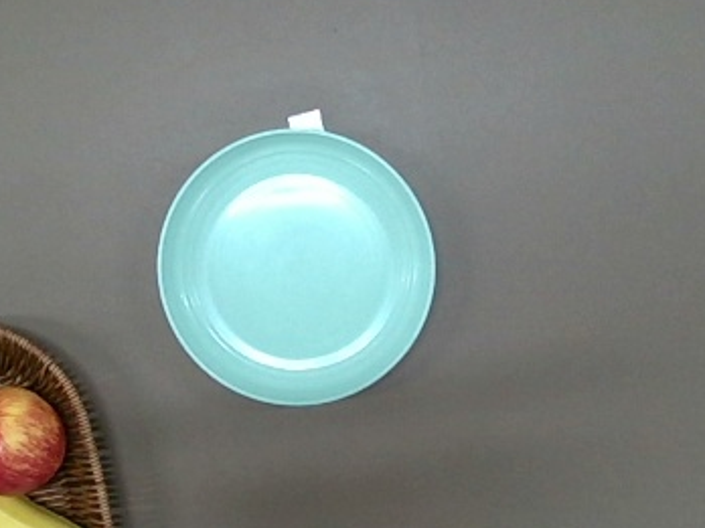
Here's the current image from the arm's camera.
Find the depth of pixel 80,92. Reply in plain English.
It's 57.6 cm away.
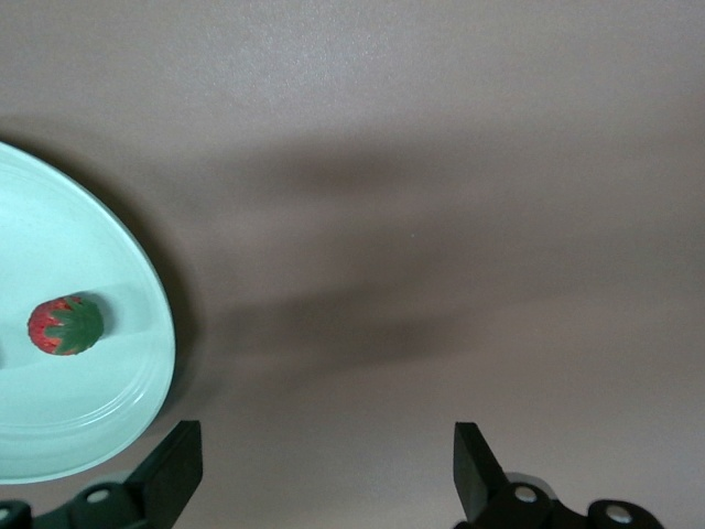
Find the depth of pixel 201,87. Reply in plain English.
It's 20.6 cm away.
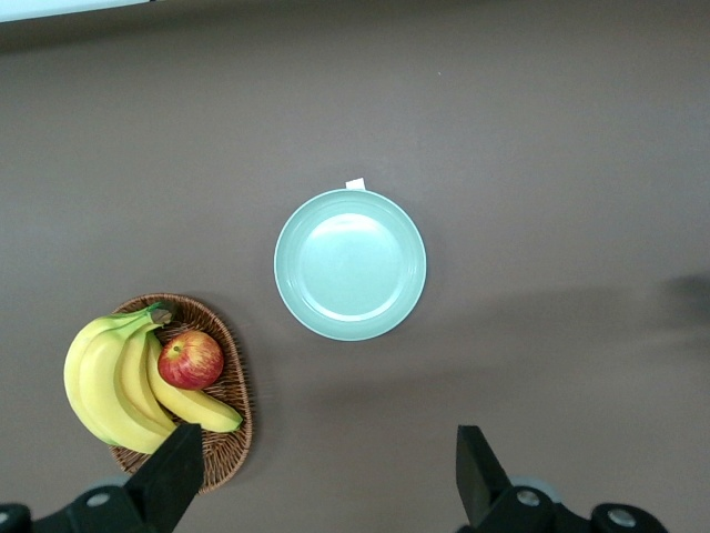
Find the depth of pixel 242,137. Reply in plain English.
It's 57.9 cm away.
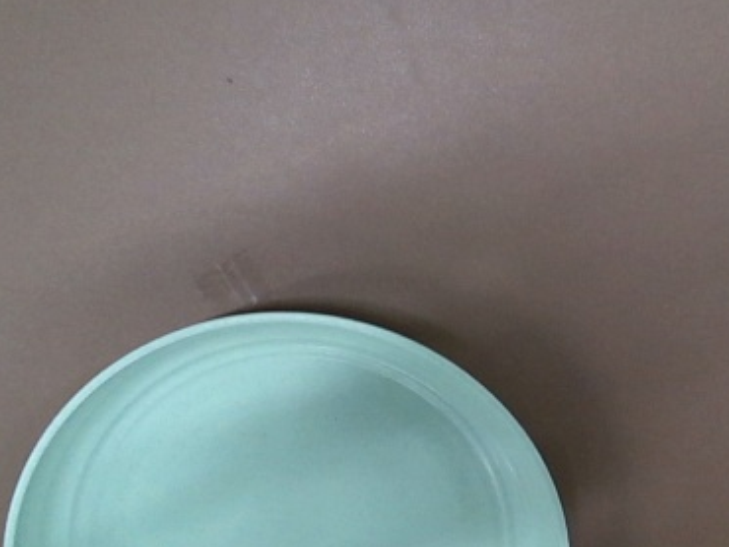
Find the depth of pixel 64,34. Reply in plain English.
It's 27.1 cm away.
